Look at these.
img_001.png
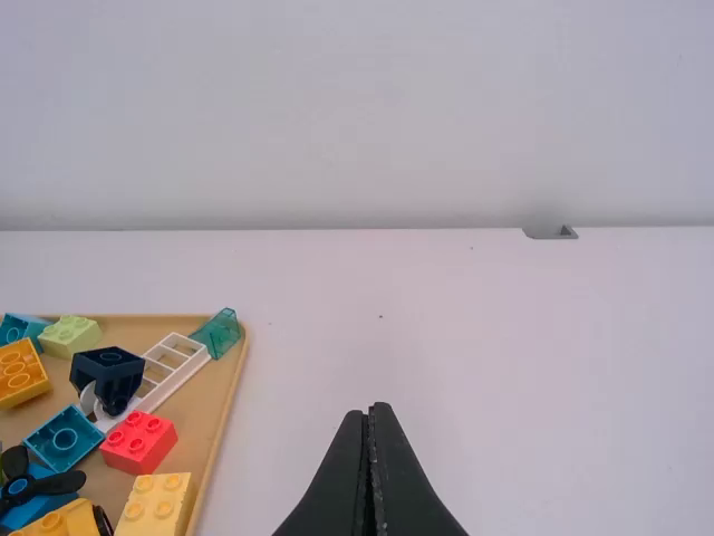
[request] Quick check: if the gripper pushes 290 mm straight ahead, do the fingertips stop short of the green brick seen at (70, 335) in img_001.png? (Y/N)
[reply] N
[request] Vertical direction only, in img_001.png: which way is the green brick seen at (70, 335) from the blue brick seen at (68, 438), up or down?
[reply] up
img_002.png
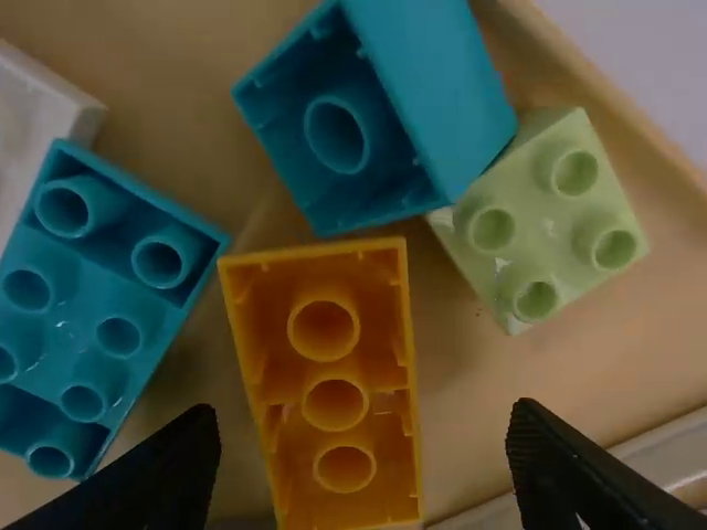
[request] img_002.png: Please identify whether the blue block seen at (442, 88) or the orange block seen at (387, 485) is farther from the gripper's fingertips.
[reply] the blue block
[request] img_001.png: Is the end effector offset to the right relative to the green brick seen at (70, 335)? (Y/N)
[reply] Y
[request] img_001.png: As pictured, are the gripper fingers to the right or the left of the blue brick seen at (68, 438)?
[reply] right
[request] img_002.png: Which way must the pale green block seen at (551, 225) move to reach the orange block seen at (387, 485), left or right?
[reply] left
